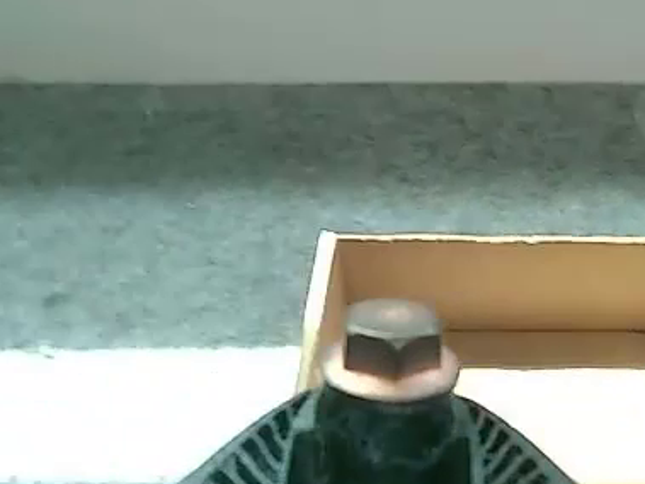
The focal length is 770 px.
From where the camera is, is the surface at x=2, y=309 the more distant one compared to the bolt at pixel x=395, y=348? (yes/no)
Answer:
Yes.
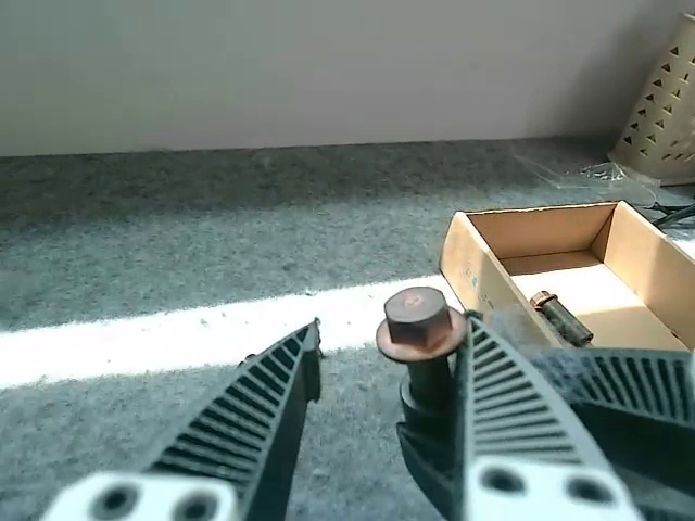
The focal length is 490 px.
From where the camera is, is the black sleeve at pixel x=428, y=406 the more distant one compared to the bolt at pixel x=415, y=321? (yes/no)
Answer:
Yes.
